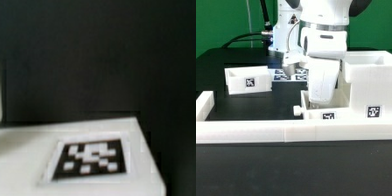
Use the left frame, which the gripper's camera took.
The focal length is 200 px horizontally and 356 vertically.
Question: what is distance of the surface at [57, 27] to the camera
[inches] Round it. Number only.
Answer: 3

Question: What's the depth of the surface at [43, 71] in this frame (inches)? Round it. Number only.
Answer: 3

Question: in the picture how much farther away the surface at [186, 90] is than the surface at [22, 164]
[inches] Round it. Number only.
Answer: 1

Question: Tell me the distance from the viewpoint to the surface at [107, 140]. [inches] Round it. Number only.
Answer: 3

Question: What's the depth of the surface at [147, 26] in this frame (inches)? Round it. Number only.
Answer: 3

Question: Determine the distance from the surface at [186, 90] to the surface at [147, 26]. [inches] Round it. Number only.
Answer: 1

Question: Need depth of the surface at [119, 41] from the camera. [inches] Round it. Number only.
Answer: 3

